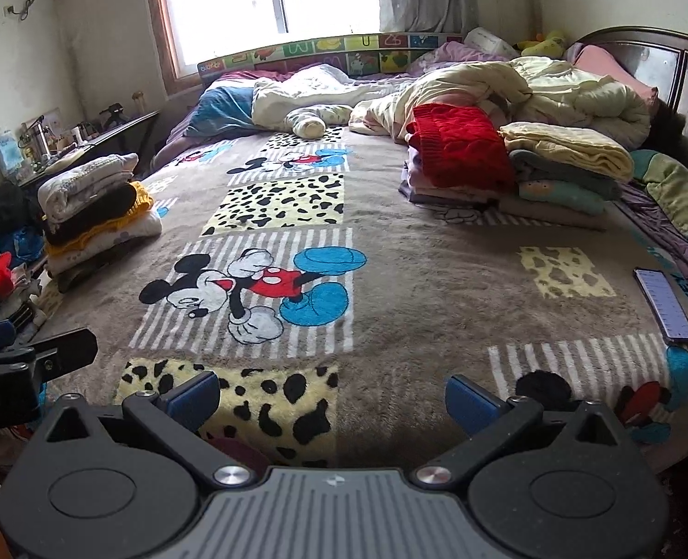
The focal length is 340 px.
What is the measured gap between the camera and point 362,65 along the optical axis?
1.652 meters

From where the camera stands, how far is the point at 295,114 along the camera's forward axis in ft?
4.167

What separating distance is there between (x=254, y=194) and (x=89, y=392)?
0.600m

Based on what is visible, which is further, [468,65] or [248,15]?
[248,15]

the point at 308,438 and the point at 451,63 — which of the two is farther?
the point at 451,63

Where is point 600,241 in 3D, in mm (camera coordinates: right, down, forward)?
(489, -78, 520)

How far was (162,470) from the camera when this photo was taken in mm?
51

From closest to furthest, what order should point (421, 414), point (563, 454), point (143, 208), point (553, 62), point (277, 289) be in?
point (563, 454) < point (421, 414) < point (277, 289) < point (143, 208) < point (553, 62)

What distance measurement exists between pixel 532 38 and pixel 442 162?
1777 millimetres

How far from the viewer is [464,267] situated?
501 millimetres

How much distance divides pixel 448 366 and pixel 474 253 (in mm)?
230

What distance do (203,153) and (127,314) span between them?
1001 millimetres

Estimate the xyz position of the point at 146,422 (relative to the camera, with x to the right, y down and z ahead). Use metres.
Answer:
(-0.047, 0.034, 0.067)

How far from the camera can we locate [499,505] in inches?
1.75

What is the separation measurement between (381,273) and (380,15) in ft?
5.620

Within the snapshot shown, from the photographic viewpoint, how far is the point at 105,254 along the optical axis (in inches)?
24.88

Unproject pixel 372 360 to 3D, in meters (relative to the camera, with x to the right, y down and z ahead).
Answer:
(0.033, 0.093, 0.387)

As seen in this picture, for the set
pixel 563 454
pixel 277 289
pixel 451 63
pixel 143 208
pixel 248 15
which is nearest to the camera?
pixel 563 454

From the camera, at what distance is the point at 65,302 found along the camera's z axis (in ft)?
1.769

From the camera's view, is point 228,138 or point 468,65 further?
point 228,138

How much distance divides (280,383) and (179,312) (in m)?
0.220

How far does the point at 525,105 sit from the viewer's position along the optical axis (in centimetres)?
74.5

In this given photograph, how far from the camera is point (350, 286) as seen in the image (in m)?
0.494
